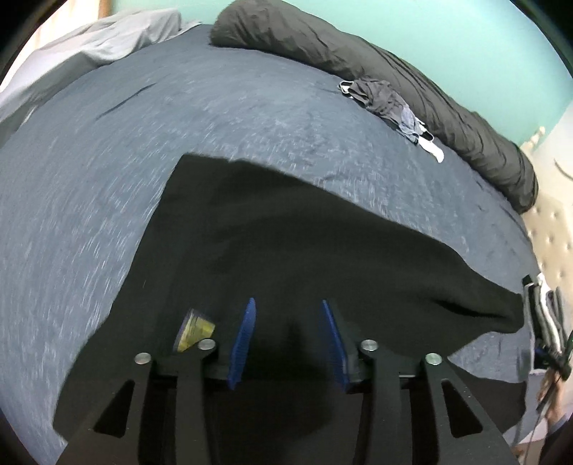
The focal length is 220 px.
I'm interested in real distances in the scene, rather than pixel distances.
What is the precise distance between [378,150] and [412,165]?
11.1 centimetres

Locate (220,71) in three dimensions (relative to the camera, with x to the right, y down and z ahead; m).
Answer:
(-0.168, -0.441, 0.410)

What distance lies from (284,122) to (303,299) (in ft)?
1.05

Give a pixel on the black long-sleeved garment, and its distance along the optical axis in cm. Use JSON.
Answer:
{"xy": [286, 250], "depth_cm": 20.8}

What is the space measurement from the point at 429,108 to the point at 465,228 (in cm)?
52.4

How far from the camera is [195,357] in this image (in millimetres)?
69

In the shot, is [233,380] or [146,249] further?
[146,249]

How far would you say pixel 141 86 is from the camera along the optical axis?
308mm

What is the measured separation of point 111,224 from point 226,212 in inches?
5.09

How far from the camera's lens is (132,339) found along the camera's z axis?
0.13m

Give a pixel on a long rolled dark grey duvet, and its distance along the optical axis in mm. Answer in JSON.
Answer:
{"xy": [394, 82], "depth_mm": 563}

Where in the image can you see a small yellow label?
(193, 331)

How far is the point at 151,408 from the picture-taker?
0.05 metres

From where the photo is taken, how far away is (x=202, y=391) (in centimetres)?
5.4

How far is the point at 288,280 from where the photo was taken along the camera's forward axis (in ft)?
0.64

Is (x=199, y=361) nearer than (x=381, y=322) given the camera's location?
Yes

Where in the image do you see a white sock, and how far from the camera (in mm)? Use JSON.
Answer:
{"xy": [432, 150], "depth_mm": 568}

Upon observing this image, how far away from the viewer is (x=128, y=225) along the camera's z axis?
186 mm

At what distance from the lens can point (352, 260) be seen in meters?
0.22

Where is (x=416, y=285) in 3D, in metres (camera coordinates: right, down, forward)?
(0.154, 0.046, 0.231)

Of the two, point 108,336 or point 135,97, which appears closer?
point 108,336
